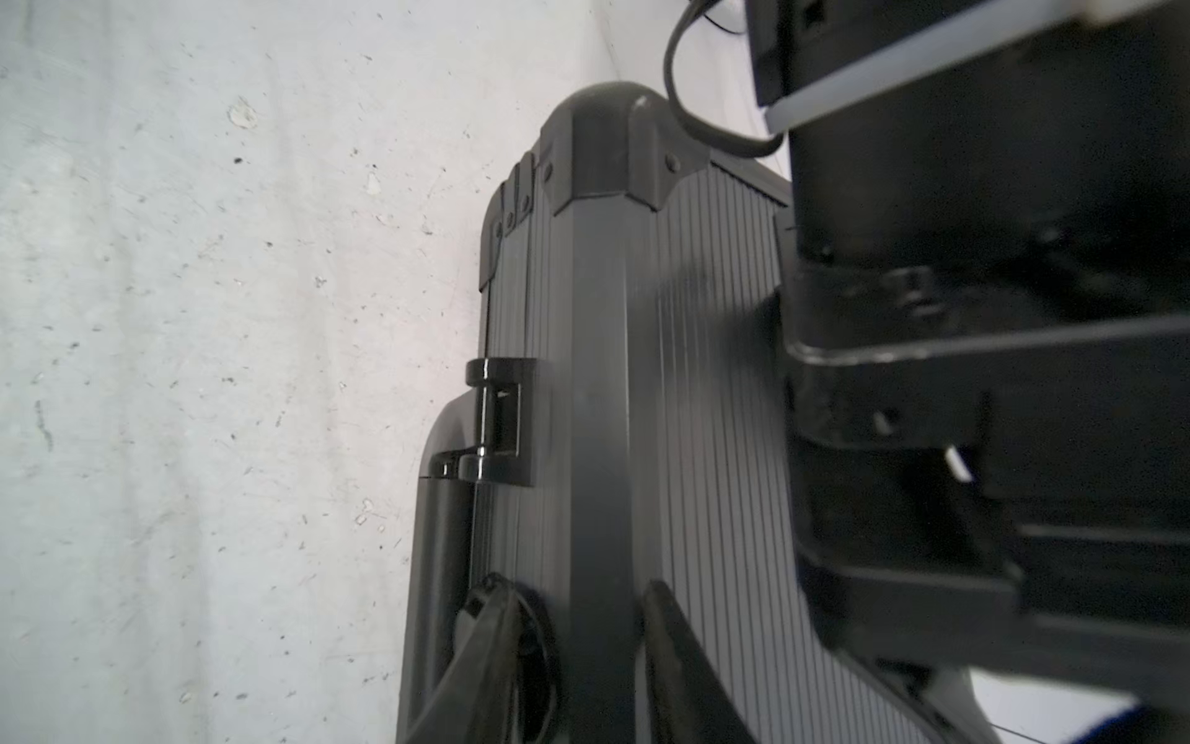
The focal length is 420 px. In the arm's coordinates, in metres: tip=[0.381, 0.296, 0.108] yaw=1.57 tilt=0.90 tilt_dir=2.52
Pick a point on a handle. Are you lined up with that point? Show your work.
Handle: at (445, 548)
Spot straight below the gripper: (604, 613)
Error right in the picture ≈ -0.016 m
Error up in the picture ≈ 0.007 m
Picture right, in the arm's axes = (cos(yaw), sin(yaw)) = (cos(1.57), sin(1.57)) = (0.001, 1.000)
Picture up, in the arm's axes = (-sin(yaw), cos(yaw)) = (-1.000, 0.001)
Move = error right * picture right + error up * picture up = -0.016 * (0.001, 1.000) + 0.007 * (-1.000, 0.001) = (-0.007, -0.016) m
New position = tip + move = (0.381, 0.296) + (-0.007, -0.016) = (0.374, 0.280) m
Distance to move = sqrt((-0.007)^2 + (-0.016)^2) = 0.017 m
Lined up (within 0.02 m)? 0.017 < 0.02, so yes
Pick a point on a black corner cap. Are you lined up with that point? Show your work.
Black corner cap: at (612, 149)
Spot straight below the gripper: (604, 613)
Error right in the picture ≈ 0.001 m
Error up in the picture ≈ 0.112 m
Picture right, in the arm's axes = (cos(yaw), sin(yaw)) = (cos(1.57), sin(1.57)) = (0.001, 1.000)
Picture up, in the arm's axes = (-sin(yaw), cos(yaw)) = (-1.000, 0.001)
Move = error right * picture right + error up * picture up = 0.001 * (0.001, 1.000) + 0.112 * (-1.000, 0.001) = (-0.112, 0.001) m
New position = tip + move = (0.381, 0.296) + (-0.112, 0.001) = (0.269, 0.297) m
Distance to move = sqrt((-0.112)^2 + 0.001^2) = 0.112 m
Lined up (within 0.02 m)? 0.112 >= 0.02, so no
